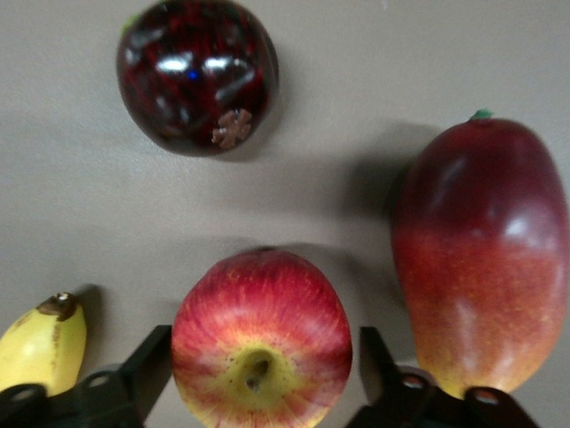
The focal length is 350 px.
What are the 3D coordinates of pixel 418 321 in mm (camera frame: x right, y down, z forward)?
(56, 44, 147)

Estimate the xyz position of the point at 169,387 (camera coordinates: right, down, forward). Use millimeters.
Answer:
(-66, 95, 191)

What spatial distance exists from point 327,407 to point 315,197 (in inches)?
3.67

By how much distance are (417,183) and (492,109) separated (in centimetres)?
6.9

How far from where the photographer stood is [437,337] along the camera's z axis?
0.14 meters

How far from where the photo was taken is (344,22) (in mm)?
161

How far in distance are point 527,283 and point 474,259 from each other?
0.066 feet

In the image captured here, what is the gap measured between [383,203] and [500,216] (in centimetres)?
6.2

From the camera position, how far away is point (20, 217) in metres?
0.17

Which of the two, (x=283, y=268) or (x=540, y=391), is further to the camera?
(x=540, y=391)

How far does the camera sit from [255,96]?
0.13 meters

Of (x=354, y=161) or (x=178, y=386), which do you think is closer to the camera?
(x=178, y=386)

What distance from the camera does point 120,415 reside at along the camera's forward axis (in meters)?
0.09

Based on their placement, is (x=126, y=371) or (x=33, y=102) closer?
(x=126, y=371)

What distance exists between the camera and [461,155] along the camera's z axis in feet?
0.41

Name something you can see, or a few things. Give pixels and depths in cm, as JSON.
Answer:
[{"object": "dark fruit", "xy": [197, 75], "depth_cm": 11.6}, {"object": "apple", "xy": [260, 339], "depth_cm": 11.5}, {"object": "mango", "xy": [481, 259], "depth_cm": 12.0}]

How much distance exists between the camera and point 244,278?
0.400 feet

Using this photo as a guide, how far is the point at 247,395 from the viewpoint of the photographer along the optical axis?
120mm
